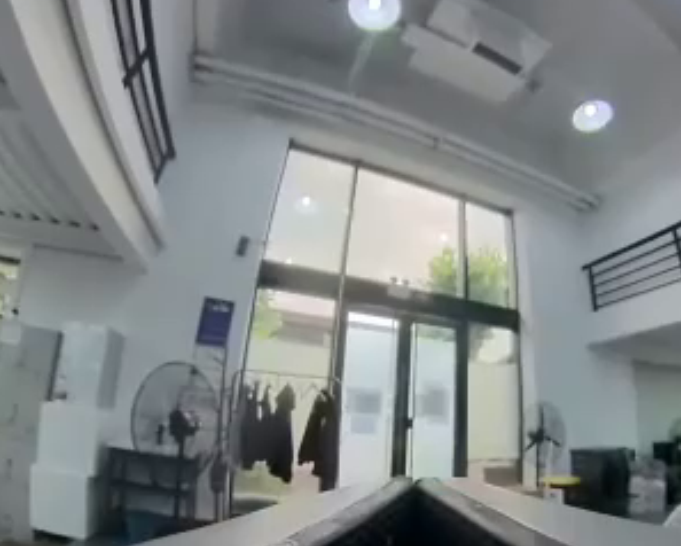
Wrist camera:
**Question:** depth from camera for the surface at [514, 170]
Give it in feet.
**Answer:** 15.4 feet

**Question:** Checking: how far is the surface at [179, 386] from the surface at [478, 42] in feet?
**Answer:** 13.7 feet

**Question:** which one closer to camera, the surface at [262, 430] or the surface at [468, 207]?
**Answer:** the surface at [262, 430]

**Question:** So how far away from us is the surface at [478, 42] in this picture in feet?
**Answer:** 9.9 feet

**Question:** is the surface at [191, 44] further away than 8 feet from cam
True or false?
**Answer:** true

**Question:** distance from camera to the surface at [108, 258] in feet?
**Answer:** 10.7 feet

**Question:** Taking depth into account, what's the distance between the surface at [468, 207] and the surface at [514, 170] in feet?
**Answer:** 2.9 feet

**Question:** From where this photo was taken, how far away is the surface at [179, 386] in feet?
**Answer:** 8.9 feet

